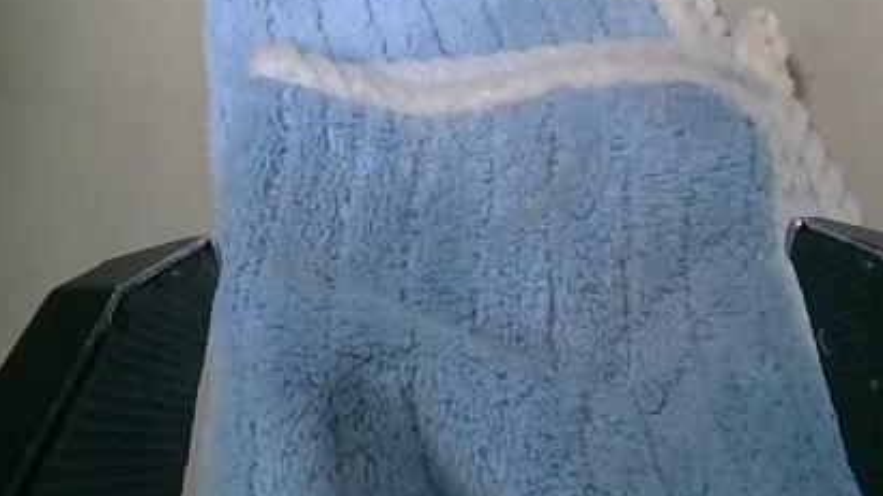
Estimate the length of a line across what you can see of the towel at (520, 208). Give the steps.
Actual span: about 11.4 cm
Endpoints: (217, 213), (857, 204)
Apparent span = sqrt((857 - 217)^2 + (213 - 204)^2) = 640 px
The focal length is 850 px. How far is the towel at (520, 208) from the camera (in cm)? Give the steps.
Distance from the camera = focal length * actual span / apparent span = 850 * 11.4 / 640 = 15.1 cm
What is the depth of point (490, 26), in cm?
18.3
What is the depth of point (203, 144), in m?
0.175
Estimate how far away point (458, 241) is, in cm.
14.6
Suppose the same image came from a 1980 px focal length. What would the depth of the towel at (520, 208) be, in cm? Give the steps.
Distance from the camera = focal length * actual span / apparent span = 1980 * 11.4 / 640 = 35.3 cm
